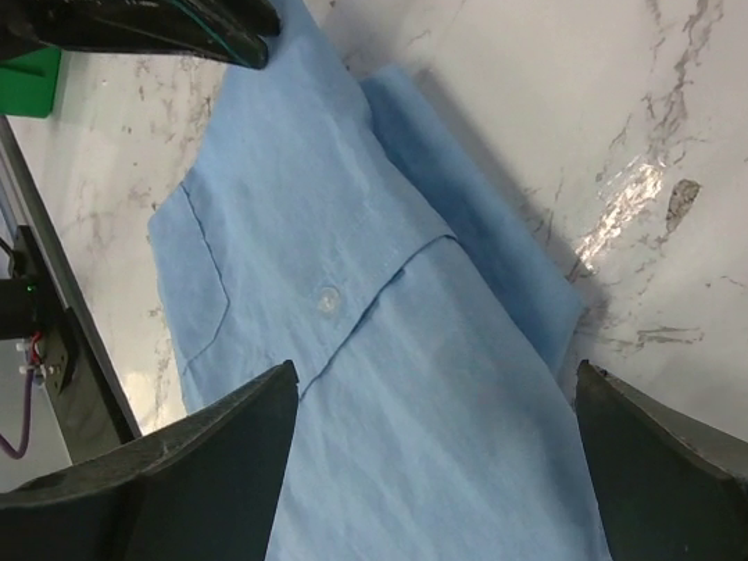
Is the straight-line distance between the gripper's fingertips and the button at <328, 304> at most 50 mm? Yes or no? no
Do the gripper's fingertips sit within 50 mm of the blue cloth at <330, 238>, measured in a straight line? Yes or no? no
